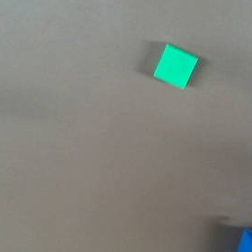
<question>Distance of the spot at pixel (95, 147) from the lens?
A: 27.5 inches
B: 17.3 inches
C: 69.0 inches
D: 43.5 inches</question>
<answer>B: 17.3 inches</answer>
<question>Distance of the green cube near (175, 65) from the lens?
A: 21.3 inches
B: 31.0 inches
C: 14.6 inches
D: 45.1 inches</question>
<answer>C: 14.6 inches</answer>
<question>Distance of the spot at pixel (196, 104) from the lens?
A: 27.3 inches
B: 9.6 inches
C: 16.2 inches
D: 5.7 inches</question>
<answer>C: 16.2 inches</answer>
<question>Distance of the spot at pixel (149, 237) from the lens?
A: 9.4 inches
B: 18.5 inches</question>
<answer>B: 18.5 inches</answer>
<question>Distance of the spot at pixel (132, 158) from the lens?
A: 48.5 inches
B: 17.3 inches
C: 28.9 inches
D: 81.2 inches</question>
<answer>B: 17.3 inches</answer>
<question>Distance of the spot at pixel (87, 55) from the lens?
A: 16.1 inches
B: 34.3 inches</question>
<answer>A: 16.1 inches</answer>
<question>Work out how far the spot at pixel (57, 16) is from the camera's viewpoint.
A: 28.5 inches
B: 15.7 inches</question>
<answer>B: 15.7 inches</answer>
